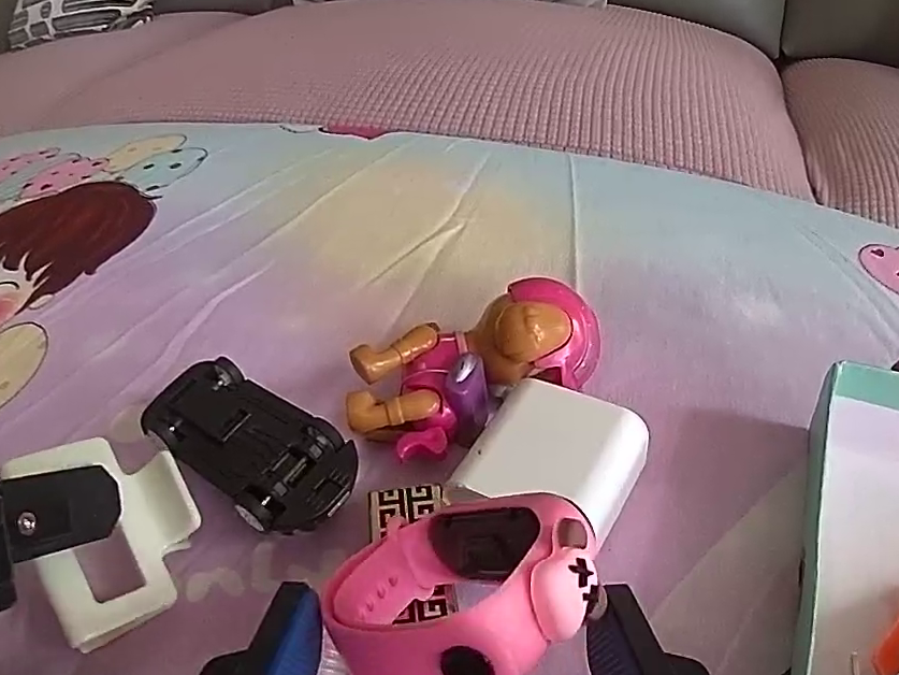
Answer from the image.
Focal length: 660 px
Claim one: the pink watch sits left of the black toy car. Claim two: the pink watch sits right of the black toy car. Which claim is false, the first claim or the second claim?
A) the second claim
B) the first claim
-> B
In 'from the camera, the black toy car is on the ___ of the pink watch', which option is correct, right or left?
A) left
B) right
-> A
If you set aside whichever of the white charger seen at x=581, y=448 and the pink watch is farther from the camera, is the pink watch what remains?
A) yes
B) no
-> A
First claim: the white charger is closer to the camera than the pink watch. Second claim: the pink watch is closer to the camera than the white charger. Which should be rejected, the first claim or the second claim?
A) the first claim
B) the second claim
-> A
